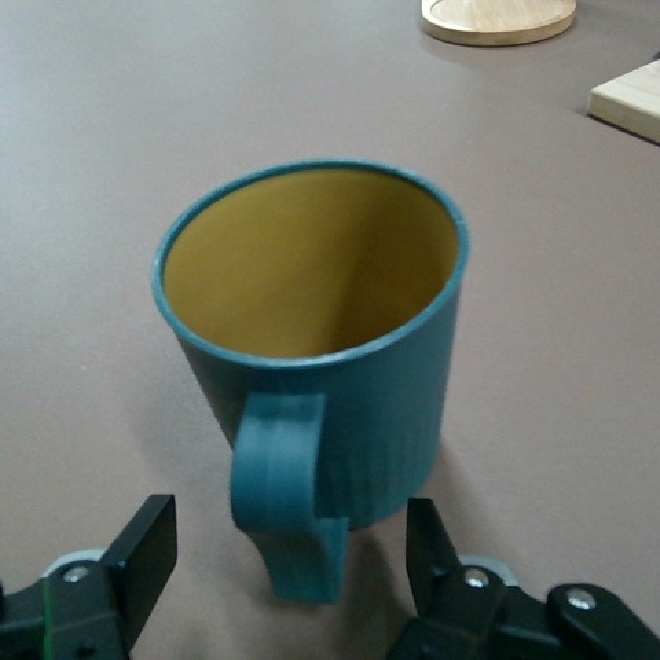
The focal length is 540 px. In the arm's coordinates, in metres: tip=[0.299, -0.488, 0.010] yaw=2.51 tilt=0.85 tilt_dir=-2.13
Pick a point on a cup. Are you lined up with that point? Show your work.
Cup: pixel (307, 282)
Spot straight below the gripper: (291, 537)
Gap right in the image ≈ 0.010 m
Gap up in the image ≈ 0.076 m
Image right, in the arm's axes = (cos(yaw), sin(yaw)) = (cos(2.51), sin(2.51)) = (-0.807, 0.590)
Image up, in the arm's axes = (-sin(yaw), cos(yaw)) = (-0.590, -0.807)
Move = gap right * image right + gap up * image up = 0.010 * (-0.807, 0.590) + 0.076 * (-0.590, -0.807) = (-0.053, -0.055) m
Goal = tip + move = (0.299, -0.488) + (-0.053, -0.055) = (0.246, -0.543) m
Distance to move = sqrt((-0.053)^2 + (-0.055)^2) = 0.076 m
Lined up (within 0.02 m)? 0.076 >= 0.02, so no
